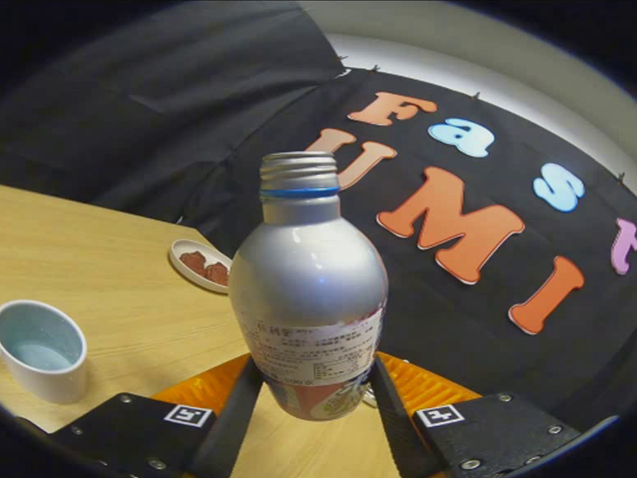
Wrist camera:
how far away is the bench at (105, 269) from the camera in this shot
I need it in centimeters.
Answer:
33.7 cm
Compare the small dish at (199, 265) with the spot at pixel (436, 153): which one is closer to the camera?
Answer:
The small dish at (199, 265)
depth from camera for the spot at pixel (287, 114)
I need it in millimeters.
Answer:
955 mm
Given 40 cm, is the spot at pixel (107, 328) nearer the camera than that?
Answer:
Yes
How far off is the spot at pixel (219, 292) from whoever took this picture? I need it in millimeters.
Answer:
562 mm
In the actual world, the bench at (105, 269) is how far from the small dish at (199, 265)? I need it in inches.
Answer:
10.9 in
